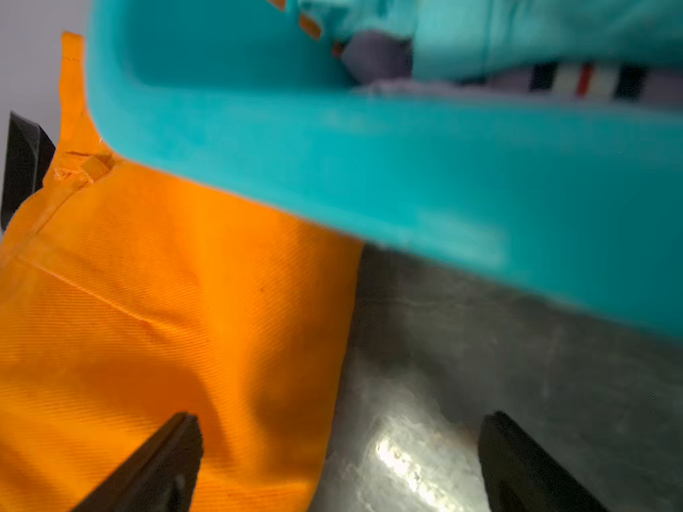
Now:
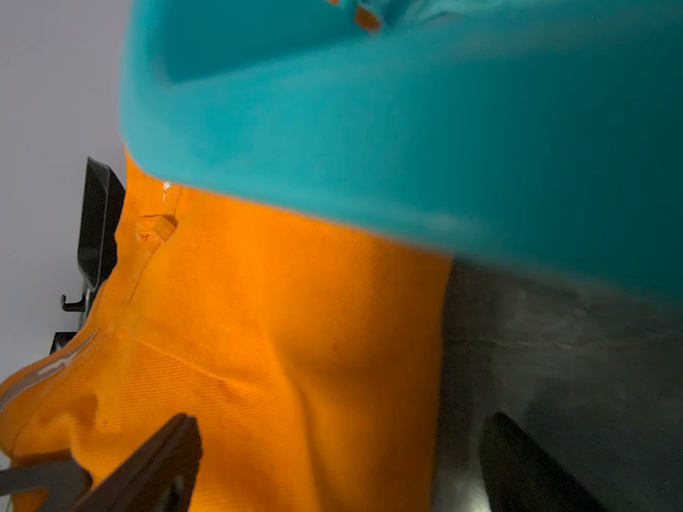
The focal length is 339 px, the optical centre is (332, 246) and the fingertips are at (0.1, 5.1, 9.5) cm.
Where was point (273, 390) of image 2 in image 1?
[204, 334]
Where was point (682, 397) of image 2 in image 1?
[531, 340]
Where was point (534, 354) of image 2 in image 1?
[435, 310]
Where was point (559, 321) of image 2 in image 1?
[455, 286]
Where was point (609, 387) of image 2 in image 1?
[486, 335]
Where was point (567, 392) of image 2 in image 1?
[457, 338]
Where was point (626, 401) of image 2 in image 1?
[496, 344]
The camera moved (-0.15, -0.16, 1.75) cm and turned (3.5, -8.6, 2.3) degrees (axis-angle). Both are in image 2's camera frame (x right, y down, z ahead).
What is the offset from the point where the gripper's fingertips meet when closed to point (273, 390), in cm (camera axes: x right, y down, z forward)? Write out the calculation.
Same point in image 1: (204, 334)
Lens distortion: small, but non-square pixels can throw off triangulation
Depth: about 12.0 cm
Right of the camera: about -2.1 cm
Down from the camera: about 4.8 cm
From the fingertips = (right, down, depth) - fingertips = (-2.1, 4.8, 12.0) - (0.1, 5.1, 9.5) = (-2.2, -0.3, 2.5) cm
Between the fingers? no
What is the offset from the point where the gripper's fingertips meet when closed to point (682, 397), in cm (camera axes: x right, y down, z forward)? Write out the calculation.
Same point in image 1: (531, 340)
Lens distortion: small
Without the rotation = (531, 340) rotated by (-3.5, 8.6, -2.3) degrees = (616, 364)
Shift in x = 616 - 682 = -66 px
Pixels from centre = 616 - 332 = 284 px
Depth = (focal length * move right - pixels from centre * move ahead) / shift = (339 * (-0.15) - 284 * 1.75) / (-66) = (-50.85 - 497) / (-66) = -547.85 / (-66) = 8.3 cm
Right of the camera: about 8.6 cm
Down from the camera: about 3.5 cm
From the fingertips = (right, down, depth) - fingertips = (8.6, 3.5, 8.3) - (0.1, 5.1, 9.5) = (8.5, -1.6, -1.2) cm
Between the fingers? no
